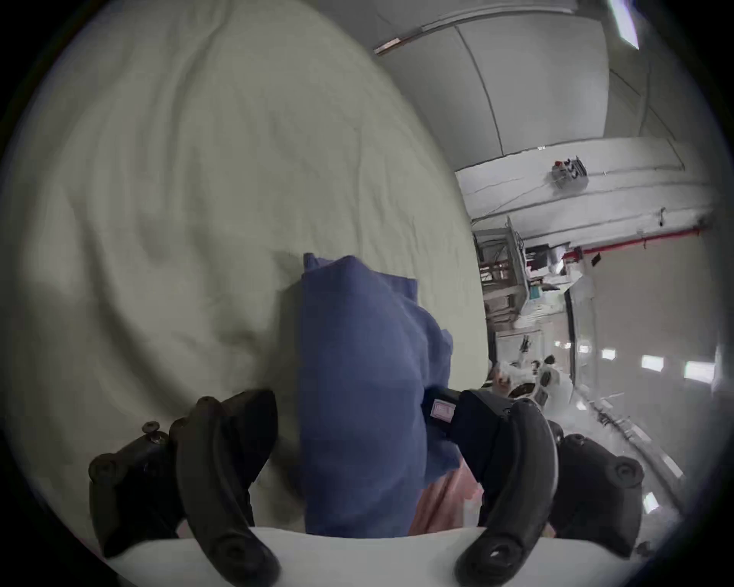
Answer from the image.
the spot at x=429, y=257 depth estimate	307 mm.
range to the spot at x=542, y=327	3532 mm.
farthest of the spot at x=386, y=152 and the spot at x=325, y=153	The spot at x=386, y=152.
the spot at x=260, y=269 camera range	98 mm.
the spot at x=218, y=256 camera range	80 mm.
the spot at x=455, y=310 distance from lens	397 mm.
